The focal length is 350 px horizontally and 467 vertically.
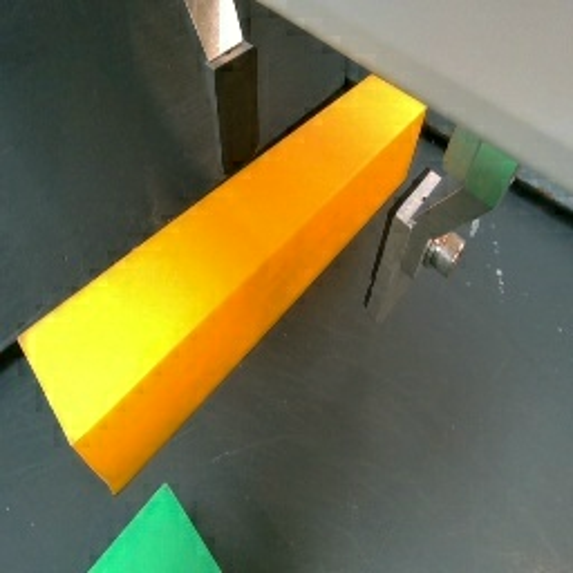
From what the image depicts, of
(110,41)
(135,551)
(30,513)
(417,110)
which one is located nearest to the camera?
(135,551)

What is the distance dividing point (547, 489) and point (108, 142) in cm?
21.1

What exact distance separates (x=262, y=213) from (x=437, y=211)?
6.7 cm

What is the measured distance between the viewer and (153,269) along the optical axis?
0.409 feet

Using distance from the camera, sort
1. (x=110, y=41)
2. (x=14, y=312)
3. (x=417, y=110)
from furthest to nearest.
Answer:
1. (x=417, y=110)
2. (x=110, y=41)
3. (x=14, y=312)

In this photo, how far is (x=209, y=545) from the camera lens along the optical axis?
0.12 metres

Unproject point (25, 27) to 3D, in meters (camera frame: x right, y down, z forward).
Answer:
(-0.099, -0.077, 0.136)

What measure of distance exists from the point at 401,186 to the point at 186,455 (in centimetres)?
16.7

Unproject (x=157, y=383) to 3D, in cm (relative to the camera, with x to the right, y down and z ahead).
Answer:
(-3.9, 2.3, 11.1)

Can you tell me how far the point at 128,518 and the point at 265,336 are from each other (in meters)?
0.07

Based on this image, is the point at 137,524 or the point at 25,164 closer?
the point at 137,524

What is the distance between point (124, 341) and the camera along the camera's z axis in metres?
0.11

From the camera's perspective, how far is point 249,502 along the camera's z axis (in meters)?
0.12

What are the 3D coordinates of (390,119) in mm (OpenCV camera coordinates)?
(58, -66, 182)

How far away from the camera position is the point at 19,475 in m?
0.12

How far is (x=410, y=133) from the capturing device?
18.8cm

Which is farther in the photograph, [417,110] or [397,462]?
[417,110]

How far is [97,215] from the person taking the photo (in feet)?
0.52

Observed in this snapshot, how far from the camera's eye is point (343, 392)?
0.14m

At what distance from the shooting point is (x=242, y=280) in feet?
0.41

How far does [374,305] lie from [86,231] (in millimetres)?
126

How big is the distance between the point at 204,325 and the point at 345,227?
8.9 centimetres
